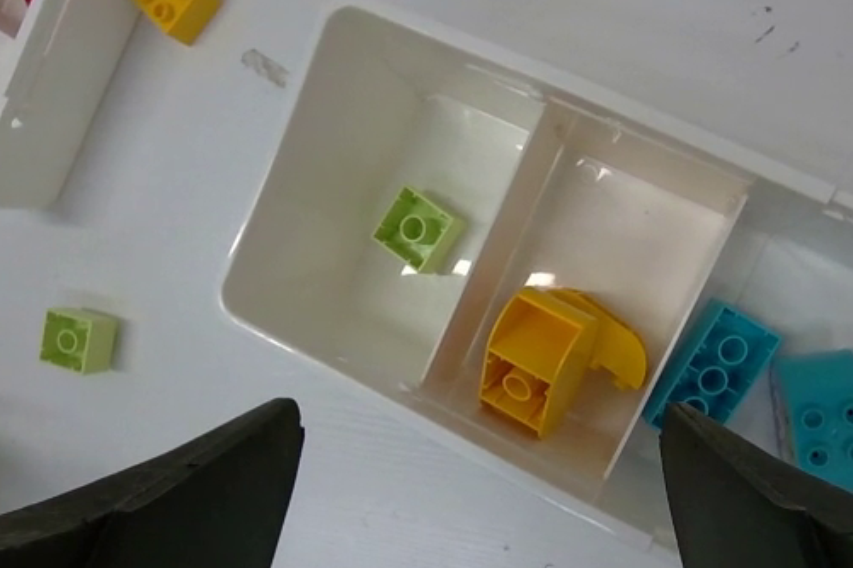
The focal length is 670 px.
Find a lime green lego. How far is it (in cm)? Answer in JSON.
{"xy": [77, 335], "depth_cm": 37.5}
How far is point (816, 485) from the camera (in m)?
0.094
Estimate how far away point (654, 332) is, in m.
0.323
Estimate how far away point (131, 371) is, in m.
0.390
